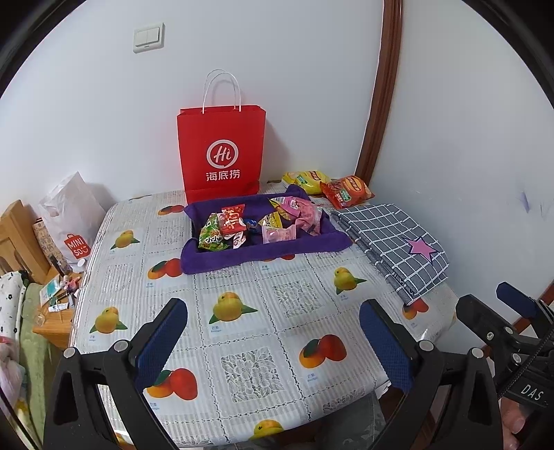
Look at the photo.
1. Farther one, the purple tray at pixel (208,261) or the red bag at pixel (222,152)?
the red bag
2. What's the straight distance from the spot at (296,168) over to the red bag at pixel (222,152)? [centimetres] Round it.
34 centimeters
3. Find the distance between the spot at (267,226) and the camera. [centimetres] Round it.
46 centimeters
